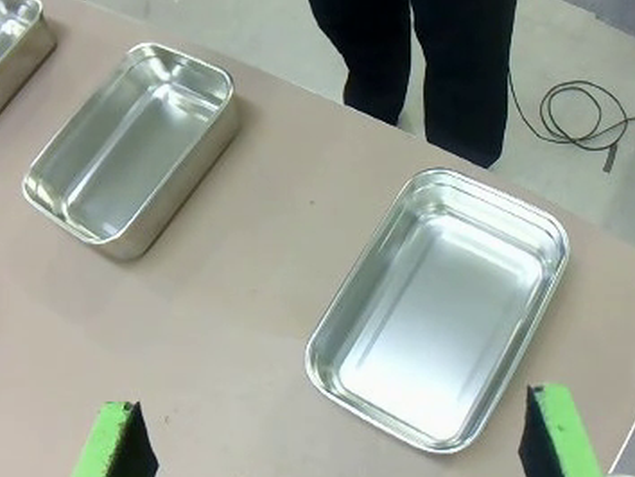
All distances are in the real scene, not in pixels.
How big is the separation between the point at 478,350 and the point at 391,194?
0.143m

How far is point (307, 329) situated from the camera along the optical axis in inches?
19.01

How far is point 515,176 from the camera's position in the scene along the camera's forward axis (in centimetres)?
149.2

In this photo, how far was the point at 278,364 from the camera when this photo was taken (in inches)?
18.64

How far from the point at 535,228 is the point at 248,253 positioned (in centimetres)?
22.4

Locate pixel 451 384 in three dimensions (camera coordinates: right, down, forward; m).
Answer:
(0.096, 0.104, 0.449)

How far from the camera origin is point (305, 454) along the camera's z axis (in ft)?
1.452

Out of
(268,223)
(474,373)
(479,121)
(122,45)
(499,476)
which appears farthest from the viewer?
(479,121)

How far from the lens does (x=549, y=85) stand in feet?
5.205

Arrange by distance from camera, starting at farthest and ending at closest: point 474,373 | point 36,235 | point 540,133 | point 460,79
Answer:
1. point 540,133
2. point 460,79
3. point 36,235
4. point 474,373

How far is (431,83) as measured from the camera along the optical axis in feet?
3.909

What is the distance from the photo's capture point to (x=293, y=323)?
48.5 cm

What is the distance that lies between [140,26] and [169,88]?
0.117m

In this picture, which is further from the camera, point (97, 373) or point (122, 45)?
point (122, 45)

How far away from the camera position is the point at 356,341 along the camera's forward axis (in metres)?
0.470

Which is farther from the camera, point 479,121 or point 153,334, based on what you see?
point 479,121

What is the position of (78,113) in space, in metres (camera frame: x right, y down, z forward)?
(-0.214, -0.113, 0.547)

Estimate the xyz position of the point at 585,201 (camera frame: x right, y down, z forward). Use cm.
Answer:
(62.9, -9.1, 143.2)

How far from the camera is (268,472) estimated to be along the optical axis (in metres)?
0.441

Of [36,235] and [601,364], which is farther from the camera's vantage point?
[36,235]

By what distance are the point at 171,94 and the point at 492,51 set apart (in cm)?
65.6

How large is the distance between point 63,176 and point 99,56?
0.160 m

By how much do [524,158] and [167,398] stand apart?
48.93 inches
